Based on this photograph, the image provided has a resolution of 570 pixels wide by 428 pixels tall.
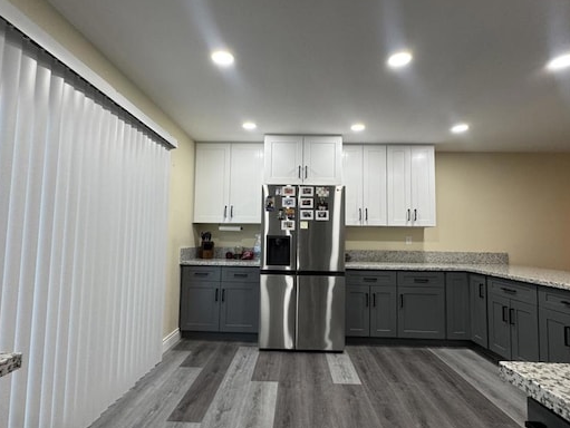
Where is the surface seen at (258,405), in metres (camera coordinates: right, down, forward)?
(-0.19, 1.38, 2.42)

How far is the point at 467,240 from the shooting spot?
4593 millimetres

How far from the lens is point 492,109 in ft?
10.5

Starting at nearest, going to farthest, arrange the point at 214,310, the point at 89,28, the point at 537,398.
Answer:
the point at 537,398, the point at 89,28, the point at 214,310

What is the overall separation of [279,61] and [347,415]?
8.20 ft

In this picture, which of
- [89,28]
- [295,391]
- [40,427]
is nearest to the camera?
[40,427]

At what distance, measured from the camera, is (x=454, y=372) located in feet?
10.1

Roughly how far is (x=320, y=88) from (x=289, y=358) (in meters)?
2.61

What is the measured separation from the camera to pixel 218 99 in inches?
122

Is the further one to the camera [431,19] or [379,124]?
[379,124]

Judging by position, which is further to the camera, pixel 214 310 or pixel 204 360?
pixel 214 310

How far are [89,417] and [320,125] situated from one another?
3224 mm

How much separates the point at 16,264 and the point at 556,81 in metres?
3.73

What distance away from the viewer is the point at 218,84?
279cm

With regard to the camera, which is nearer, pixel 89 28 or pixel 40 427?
pixel 40 427

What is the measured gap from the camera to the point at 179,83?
2.79m

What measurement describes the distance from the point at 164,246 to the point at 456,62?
2.84 metres

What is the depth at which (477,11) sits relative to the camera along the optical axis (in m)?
1.87

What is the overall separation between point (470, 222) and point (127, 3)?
4524 millimetres

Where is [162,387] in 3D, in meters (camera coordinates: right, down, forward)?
(-0.98, 1.38, 2.69)

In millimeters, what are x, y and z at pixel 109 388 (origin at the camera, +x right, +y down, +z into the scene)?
(-1216, 1215, 2350)

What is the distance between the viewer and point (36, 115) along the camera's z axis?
169 centimetres

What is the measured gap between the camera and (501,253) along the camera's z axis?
4531 mm
